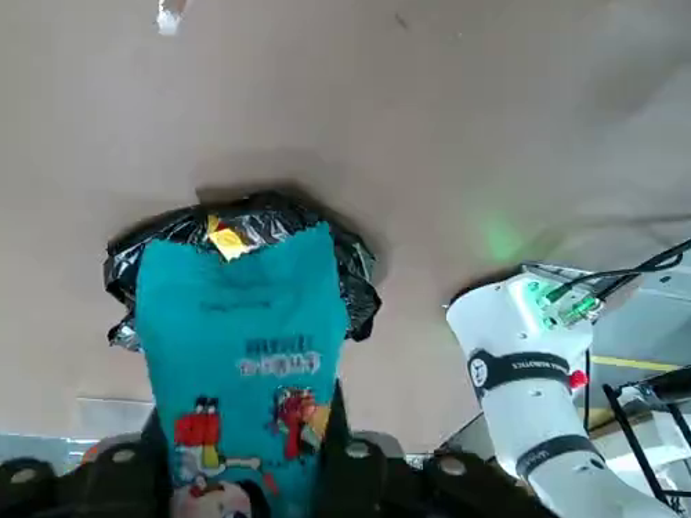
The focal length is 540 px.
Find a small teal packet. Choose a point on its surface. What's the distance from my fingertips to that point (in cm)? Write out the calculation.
Where the fingertips would meet: at (257, 399), depth ≈ 15.6 cm
Small teal packet: at (243, 334), depth ≈ 12.1 cm
Ahead = object depth − fingertip depth = 12.1 − 15.6 = -3.5 cm
Right of the fingertips ≈ -0.1 cm
Down from the fingertips ≈ -2.7 cm
Straight-line distance = √(ahead² + right² + down²) = √((-3.5)² + (-0.1)² + (-2.7)²) = 4.4 cm
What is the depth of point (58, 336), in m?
0.840
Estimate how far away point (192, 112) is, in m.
0.546
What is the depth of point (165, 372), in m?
0.119
